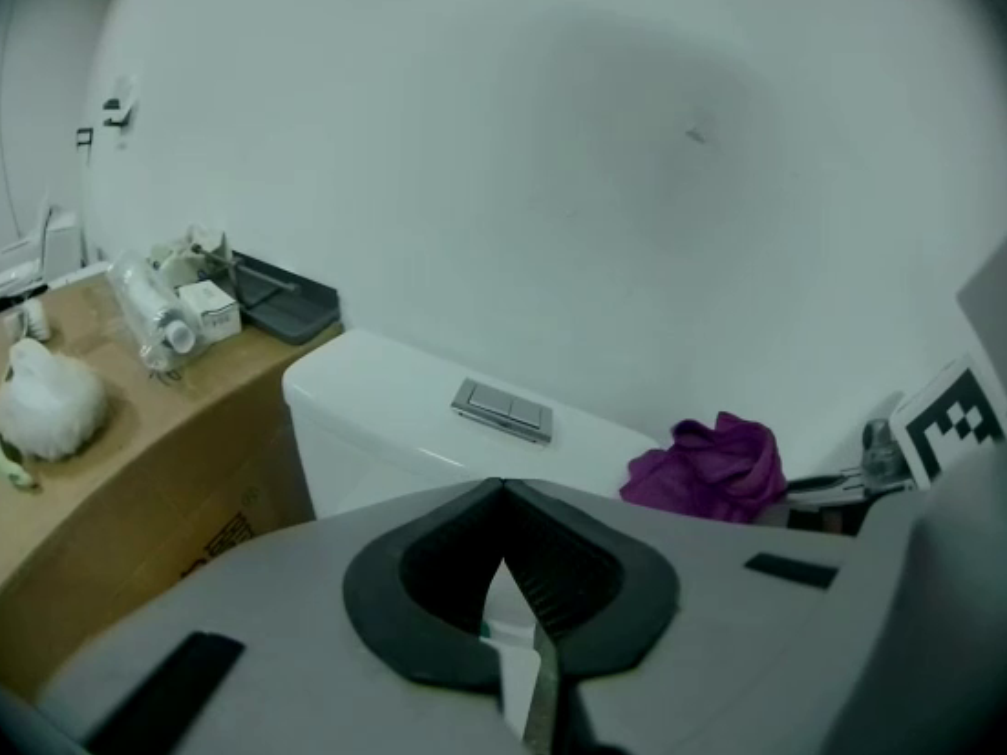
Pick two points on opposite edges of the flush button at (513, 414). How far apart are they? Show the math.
True size: about 8.8 cm
Opposite edges: (456, 394), (552, 429)
Apparent size = sqrt((552 - 456)^2 + (429 - 394)^2) = 102 px
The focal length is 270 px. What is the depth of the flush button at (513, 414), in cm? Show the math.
Distance = focal length * true size / apparent size = 270 * 8.8 / 102 = 23.3 cm
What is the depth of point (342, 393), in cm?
20.5
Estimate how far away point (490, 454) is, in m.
0.202
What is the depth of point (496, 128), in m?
0.277
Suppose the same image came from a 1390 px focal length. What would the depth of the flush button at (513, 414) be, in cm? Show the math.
Distance = focal length * true size / apparent size = 1390 * 8.8 / 102 = 119.9 cm
